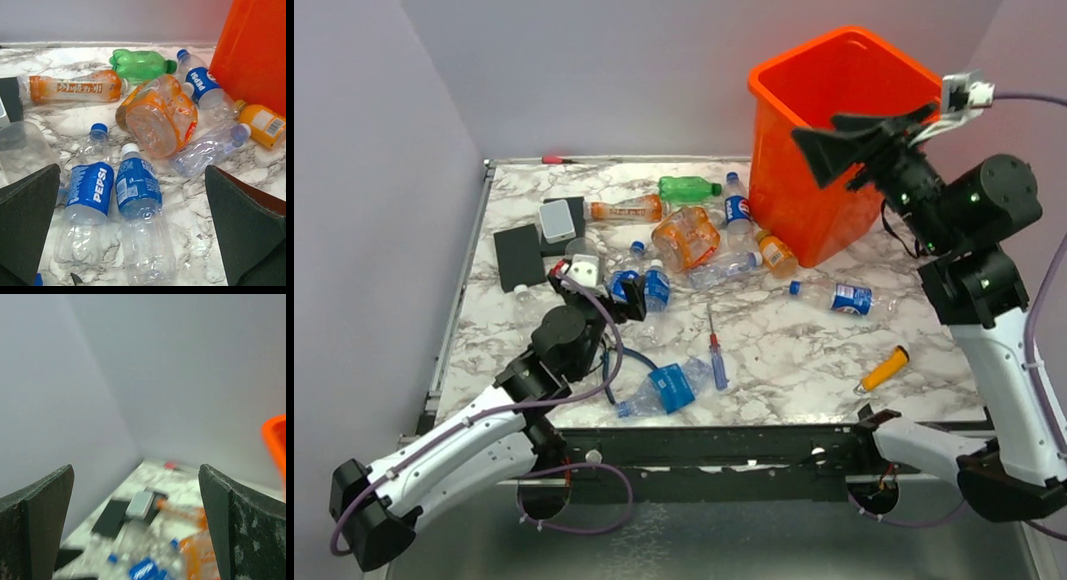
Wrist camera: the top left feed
Tell me whether the jaws would still fall short of the bottles at pixel (138,189) once pushed 0.16 metres along their axis. Yes or no?
Answer:
No.
